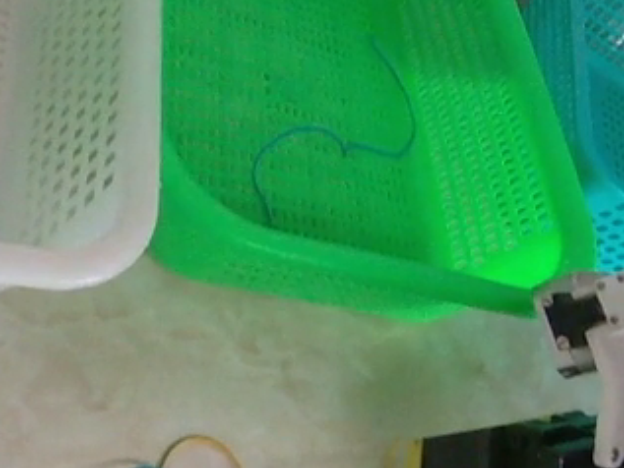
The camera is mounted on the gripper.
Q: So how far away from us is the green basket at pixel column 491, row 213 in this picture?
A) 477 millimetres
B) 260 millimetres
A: A
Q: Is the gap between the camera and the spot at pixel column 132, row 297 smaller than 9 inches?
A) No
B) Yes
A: A
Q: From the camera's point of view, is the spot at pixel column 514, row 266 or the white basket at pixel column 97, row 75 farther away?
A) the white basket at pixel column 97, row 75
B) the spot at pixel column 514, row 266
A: B
